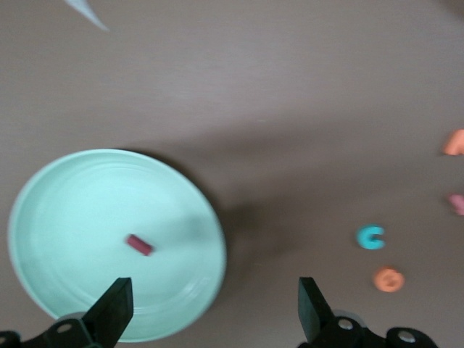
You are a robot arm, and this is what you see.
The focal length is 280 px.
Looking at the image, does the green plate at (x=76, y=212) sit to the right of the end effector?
No
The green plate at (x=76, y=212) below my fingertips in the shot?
No
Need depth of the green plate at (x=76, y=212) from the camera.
26.5 centimetres
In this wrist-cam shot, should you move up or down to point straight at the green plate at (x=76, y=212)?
Up
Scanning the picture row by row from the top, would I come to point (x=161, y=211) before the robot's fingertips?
Yes
